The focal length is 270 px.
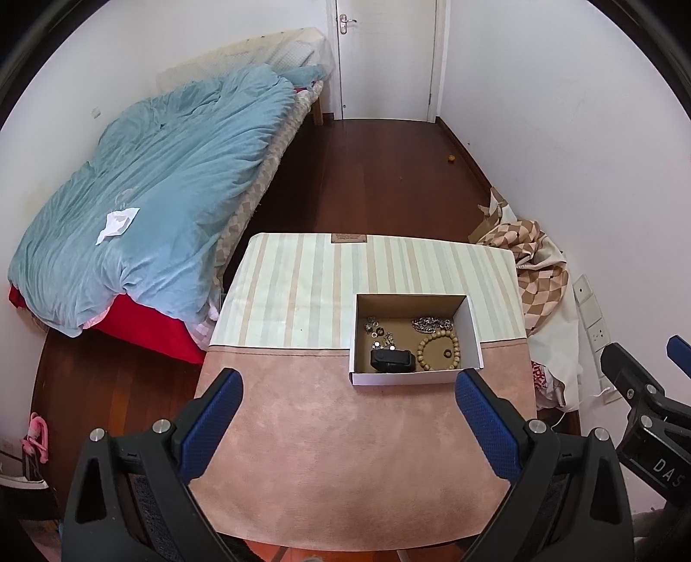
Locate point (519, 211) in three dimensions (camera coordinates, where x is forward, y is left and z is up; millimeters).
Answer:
(1050, -838, 399)

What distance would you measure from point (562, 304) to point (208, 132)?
133.7 cm

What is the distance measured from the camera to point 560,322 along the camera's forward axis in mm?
691

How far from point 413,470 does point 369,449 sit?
2.86 inches

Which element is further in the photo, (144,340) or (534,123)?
(534,123)

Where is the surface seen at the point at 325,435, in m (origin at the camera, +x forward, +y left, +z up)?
(0.341, 0.031, -0.204)

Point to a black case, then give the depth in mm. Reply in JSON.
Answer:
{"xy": [392, 360], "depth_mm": 350}

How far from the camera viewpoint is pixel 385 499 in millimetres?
283

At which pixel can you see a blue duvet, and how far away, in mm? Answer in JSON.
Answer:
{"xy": [164, 182], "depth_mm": 465}

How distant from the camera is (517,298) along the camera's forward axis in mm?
461

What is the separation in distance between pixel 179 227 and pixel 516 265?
38.83 inches

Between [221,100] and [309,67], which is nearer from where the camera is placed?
[221,100]

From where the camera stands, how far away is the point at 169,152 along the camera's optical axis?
2.221ft

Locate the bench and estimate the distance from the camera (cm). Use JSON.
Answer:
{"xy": [346, 454], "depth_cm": 32.5}

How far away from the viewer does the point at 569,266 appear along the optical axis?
0.721 meters

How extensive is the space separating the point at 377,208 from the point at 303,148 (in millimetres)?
895

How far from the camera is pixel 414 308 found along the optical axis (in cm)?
41.4

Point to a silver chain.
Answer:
(432, 323)

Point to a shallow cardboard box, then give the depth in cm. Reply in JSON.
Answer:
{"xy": [415, 378], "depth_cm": 34.6}

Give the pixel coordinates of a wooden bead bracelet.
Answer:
(439, 352)

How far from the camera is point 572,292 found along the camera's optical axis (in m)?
0.691

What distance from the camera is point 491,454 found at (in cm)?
7.0

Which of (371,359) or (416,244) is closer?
(371,359)
